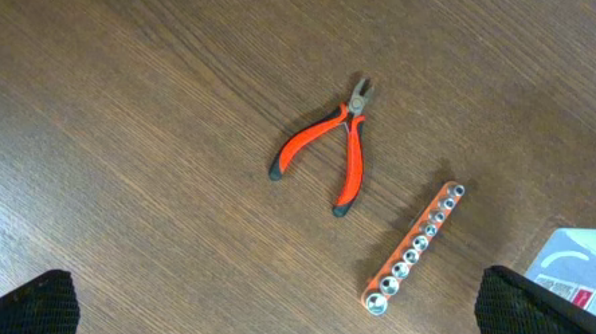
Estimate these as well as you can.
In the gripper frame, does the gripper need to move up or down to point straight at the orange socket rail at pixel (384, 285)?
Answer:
down
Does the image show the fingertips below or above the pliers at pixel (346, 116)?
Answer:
below
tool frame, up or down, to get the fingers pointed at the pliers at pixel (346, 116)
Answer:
down
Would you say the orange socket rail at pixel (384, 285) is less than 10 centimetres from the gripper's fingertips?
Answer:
no
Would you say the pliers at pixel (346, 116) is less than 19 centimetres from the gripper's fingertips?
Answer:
no
